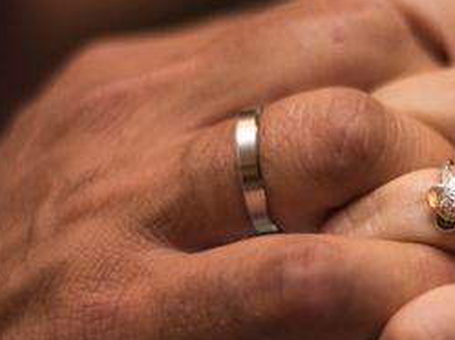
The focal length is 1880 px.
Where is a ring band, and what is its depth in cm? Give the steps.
Position in the image: (253, 170)
Endpoints: (243, 108), (262, 234)
Apparent size = √((262 - 243)² + (234 - 108)²) = 127 px
Real size ≈ 2.1 cm
Distance from the camera = focal length · real size / apparent size = 1880 · 2.1 / 127 = 31.1 cm
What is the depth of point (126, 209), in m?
0.32
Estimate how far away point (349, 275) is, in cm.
30.4
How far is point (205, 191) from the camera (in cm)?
31.6
